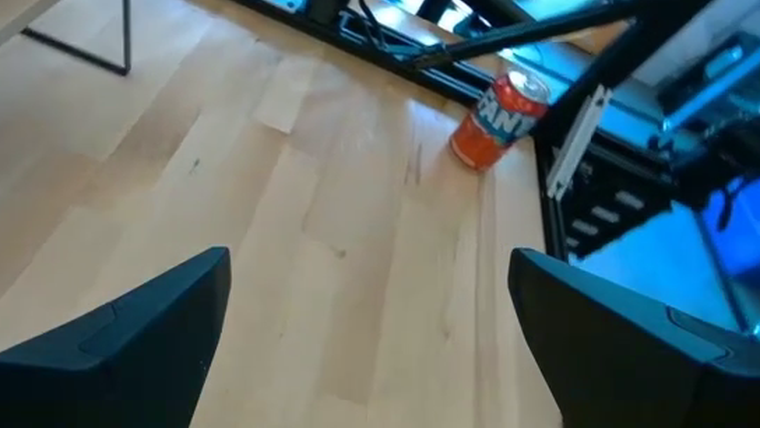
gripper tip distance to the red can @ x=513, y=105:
17.2 inches
